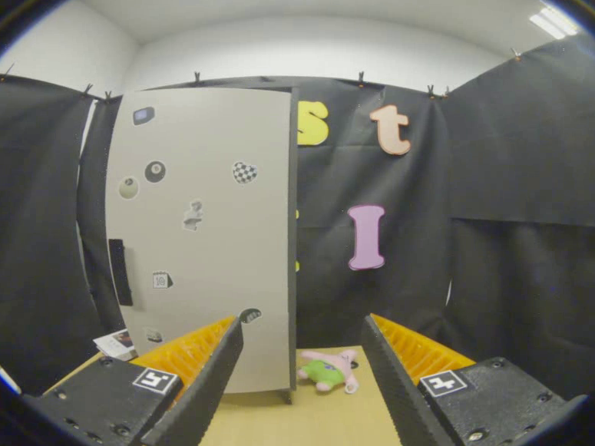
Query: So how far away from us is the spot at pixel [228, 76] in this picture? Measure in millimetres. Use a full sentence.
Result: The depth of the spot at pixel [228, 76] is 1033 mm.
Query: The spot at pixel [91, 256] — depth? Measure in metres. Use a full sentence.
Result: The camera is separated from the spot at pixel [91, 256] by 0.900 m.
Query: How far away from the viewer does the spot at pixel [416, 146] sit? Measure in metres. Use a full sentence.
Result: The z-distance from the camera to the spot at pixel [416, 146] is 1.017 m.
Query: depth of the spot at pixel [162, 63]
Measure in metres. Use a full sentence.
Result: Seen from the camera, the spot at pixel [162, 63] lies at a depth of 1.007 m.
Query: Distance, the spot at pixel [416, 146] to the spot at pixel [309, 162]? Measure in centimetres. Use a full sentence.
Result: The spot at pixel [416, 146] and the spot at pixel [309, 162] are 52.0 cm apart.
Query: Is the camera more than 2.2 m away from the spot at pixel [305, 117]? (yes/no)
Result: No
